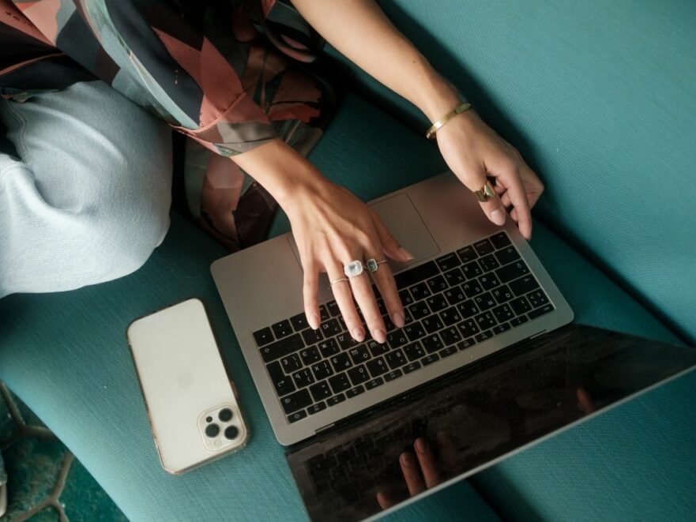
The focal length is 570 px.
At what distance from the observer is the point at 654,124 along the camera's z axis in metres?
0.61

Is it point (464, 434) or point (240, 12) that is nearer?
point (464, 434)

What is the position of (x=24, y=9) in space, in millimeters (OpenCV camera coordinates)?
(-388, -301, 701)

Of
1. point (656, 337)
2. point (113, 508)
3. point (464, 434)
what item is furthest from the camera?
point (113, 508)

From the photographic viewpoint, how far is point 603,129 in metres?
0.66

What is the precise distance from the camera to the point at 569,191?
0.78m

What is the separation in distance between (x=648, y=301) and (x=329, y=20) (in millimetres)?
596

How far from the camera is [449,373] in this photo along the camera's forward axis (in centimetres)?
72

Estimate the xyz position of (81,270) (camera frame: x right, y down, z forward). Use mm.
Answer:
(-348, 12, 763)

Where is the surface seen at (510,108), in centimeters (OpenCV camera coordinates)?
(22, -20, 75)

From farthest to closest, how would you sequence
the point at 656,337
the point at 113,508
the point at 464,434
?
the point at 113,508 → the point at 656,337 → the point at 464,434

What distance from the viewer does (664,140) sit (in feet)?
2.01

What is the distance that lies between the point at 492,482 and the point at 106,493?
79cm

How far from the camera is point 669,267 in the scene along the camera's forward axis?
0.73m

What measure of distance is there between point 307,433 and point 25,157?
51 centimetres

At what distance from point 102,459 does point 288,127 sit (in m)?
0.52

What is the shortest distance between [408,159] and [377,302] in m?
0.26

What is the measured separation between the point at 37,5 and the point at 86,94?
13cm

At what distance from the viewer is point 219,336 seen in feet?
2.55

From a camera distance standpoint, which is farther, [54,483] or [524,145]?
[54,483]

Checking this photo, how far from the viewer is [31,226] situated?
736 mm

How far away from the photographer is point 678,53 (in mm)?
557
